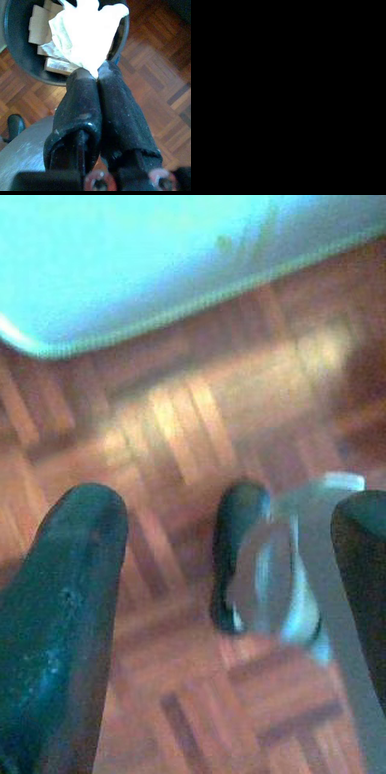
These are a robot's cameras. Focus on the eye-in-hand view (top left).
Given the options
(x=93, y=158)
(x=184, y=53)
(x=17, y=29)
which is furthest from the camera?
(x=184, y=53)

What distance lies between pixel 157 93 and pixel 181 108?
116 millimetres

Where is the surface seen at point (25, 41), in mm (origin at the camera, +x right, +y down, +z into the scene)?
(-194, -149, 429)

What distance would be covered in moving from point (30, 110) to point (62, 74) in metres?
0.307

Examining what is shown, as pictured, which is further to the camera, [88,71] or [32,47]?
[32,47]

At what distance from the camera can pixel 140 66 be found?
0.640 meters

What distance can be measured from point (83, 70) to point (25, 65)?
36.5 centimetres

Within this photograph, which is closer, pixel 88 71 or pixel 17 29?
pixel 88 71

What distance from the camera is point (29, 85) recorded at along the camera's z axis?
645mm

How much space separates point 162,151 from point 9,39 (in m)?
0.678

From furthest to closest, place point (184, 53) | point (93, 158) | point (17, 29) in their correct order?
point (184, 53), point (17, 29), point (93, 158)

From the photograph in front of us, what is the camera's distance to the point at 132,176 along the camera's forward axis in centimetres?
5.1

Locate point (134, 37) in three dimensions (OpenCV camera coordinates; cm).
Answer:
(15.5, -23.2, 63.0)

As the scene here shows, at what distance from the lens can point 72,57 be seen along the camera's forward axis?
8.3 centimetres

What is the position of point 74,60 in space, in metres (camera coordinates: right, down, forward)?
(-0.011, -0.019, 0.083)

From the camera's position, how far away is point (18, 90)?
0.649 metres

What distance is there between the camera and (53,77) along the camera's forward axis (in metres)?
0.404

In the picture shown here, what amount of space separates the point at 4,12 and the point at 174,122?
0.685m

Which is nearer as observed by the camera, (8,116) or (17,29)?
(17,29)

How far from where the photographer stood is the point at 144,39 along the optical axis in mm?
629

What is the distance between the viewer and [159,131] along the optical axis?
2.171 ft

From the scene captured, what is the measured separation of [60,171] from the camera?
0.048m

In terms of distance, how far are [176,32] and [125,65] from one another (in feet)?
0.754
